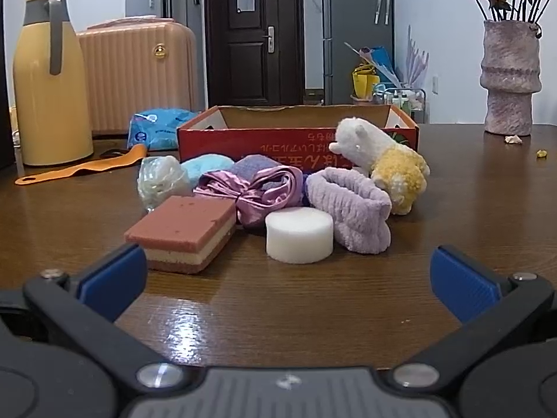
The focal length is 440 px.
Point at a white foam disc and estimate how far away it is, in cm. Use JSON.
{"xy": [299, 235], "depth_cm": 34.9}
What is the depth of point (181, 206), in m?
0.40
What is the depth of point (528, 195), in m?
0.48
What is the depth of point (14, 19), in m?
2.85
